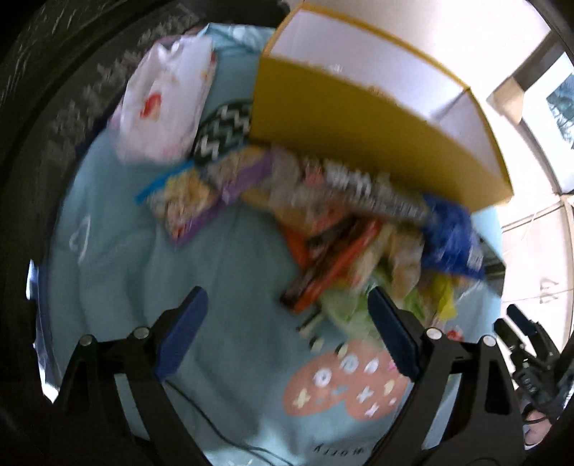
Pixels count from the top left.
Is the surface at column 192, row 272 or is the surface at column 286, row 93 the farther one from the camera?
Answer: That would be the surface at column 192, row 272.
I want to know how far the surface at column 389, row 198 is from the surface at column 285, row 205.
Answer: That's roughly 0.086 meters.
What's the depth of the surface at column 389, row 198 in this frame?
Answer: 0.168 meters from the camera.
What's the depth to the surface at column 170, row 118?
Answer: Maybe 0.184 meters.
